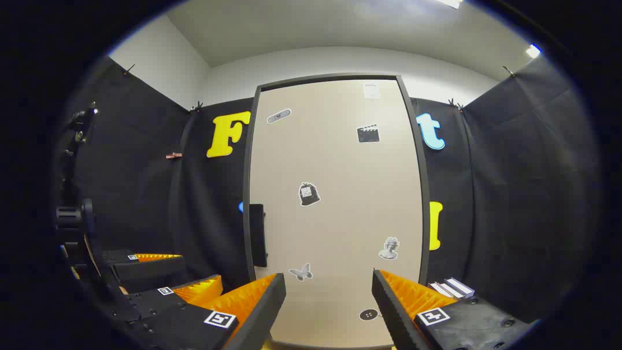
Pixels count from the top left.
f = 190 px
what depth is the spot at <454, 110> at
roughly 74.8 centimetres
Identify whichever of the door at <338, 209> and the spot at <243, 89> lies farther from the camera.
the spot at <243, 89>
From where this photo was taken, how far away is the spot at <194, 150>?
roughly 95.4 centimetres
